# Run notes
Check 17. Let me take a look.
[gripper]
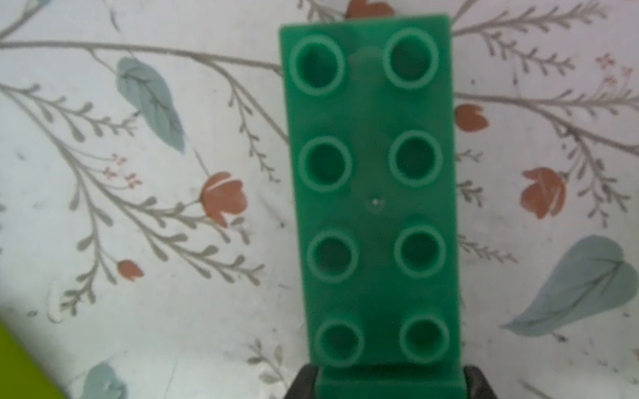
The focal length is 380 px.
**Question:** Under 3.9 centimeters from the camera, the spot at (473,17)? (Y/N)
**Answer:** N.

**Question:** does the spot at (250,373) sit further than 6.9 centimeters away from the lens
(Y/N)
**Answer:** Y.

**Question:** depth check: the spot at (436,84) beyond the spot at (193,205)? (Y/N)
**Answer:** N.

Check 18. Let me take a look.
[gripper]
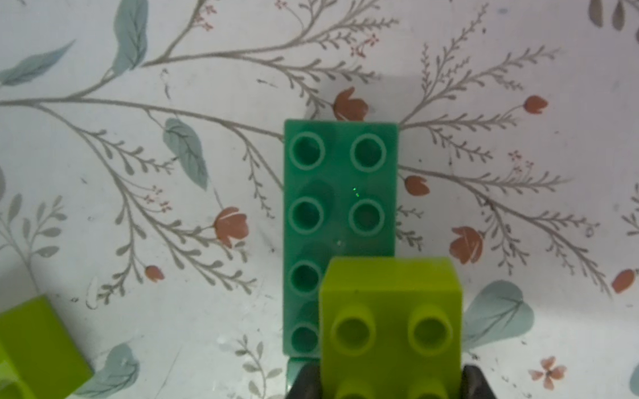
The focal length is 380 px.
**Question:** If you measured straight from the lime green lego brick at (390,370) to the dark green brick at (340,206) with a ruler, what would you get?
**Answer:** 4.0 centimeters.

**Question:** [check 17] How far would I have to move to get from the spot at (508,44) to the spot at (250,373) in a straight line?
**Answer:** 10.1 centimeters.

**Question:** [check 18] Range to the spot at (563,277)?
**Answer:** 11.5 centimeters.

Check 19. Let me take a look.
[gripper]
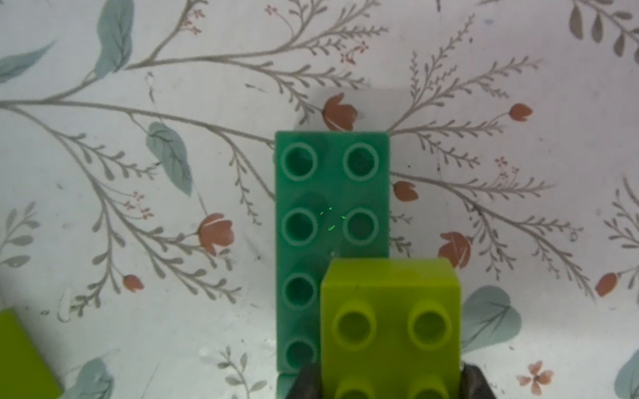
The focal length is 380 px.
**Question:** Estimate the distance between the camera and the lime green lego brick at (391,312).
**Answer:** 8.1 centimeters.

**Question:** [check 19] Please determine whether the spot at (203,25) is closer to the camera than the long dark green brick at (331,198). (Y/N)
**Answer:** N.

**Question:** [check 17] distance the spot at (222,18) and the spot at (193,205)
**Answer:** 4.2 centimeters.

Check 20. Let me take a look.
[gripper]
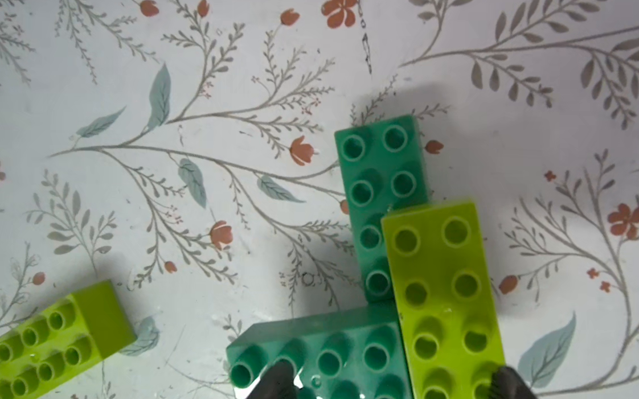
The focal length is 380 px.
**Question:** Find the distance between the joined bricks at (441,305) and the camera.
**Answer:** 12.0 centimeters.

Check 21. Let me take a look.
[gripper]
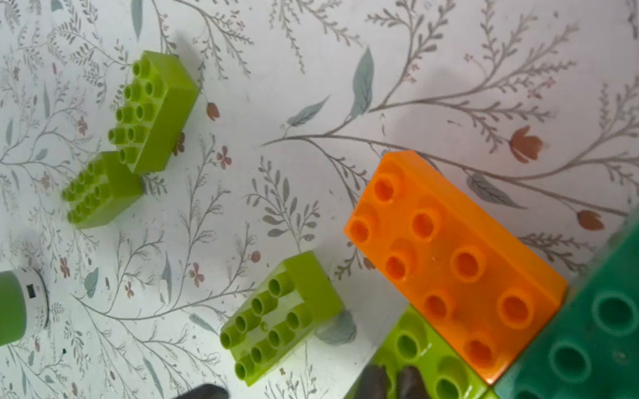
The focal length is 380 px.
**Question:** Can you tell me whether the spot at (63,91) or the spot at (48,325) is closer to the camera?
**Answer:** The spot at (63,91).

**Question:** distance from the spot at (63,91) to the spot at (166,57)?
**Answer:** 16.8 centimeters.

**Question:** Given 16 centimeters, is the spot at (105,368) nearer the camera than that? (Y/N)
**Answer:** N.

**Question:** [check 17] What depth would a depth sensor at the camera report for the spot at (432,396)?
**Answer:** 7.6 centimeters.

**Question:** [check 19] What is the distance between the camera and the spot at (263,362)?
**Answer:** 13.6 centimeters.

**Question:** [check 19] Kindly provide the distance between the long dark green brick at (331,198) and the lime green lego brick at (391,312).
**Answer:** 3.3 centimeters.

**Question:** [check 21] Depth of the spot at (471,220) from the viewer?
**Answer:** 10.5 centimeters.

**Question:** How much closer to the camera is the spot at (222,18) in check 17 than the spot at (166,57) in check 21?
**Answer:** 15.2 centimeters.

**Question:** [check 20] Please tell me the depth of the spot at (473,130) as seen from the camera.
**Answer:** 14.9 centimeters.

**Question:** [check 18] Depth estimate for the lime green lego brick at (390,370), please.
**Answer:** 8.4 centimeters.

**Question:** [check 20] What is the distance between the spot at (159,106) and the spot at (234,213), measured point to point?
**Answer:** 6.0 centimeters.

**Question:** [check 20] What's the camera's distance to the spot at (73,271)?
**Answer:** 22.3 centimeters.

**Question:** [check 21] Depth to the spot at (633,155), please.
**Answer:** 10.2 centimeters.

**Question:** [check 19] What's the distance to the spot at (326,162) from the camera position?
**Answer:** 10.1 centimeters.

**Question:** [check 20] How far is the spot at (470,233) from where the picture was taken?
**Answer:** 11.5 centimeters.

